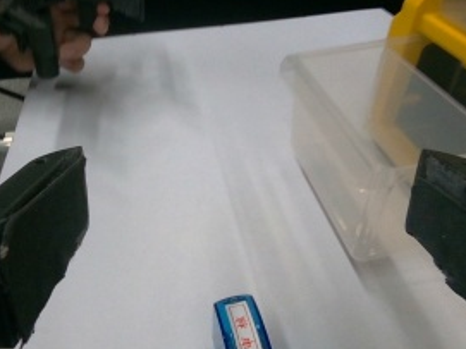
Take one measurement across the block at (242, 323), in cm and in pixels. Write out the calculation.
Actual size ~ 2.1 cm
Endpoints: (214, 323), (262, 323)
Apparent size = 262 - 214 = 48 px
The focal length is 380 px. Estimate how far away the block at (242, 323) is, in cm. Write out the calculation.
Depth = focal length * actual size / apparent size = 380 * 2.1 / 48 = 16.6 cm
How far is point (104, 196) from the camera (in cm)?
29.5
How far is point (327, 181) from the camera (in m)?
0.242
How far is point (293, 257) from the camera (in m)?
0.250
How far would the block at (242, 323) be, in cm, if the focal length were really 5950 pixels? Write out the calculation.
Depth = focal length * actual size / apparent size = 5950 * 2.1 / 48 = 260.3 cm
